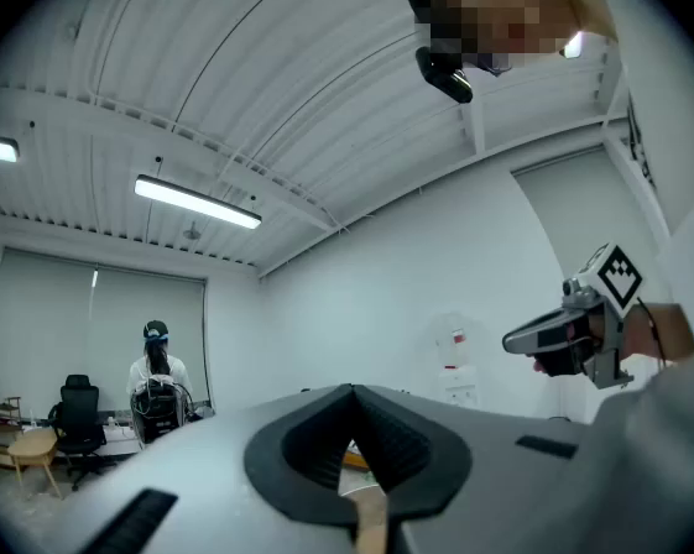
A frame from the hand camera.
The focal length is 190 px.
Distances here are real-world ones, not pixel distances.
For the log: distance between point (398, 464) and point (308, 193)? About 2.41 m.
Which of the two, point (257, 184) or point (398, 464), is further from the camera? Point (257, 184).
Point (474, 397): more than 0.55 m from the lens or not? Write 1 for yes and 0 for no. 1
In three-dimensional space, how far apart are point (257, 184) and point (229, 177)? About 0.29 m.
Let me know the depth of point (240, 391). About 2.61 m.
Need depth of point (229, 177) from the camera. About 1.44 m.
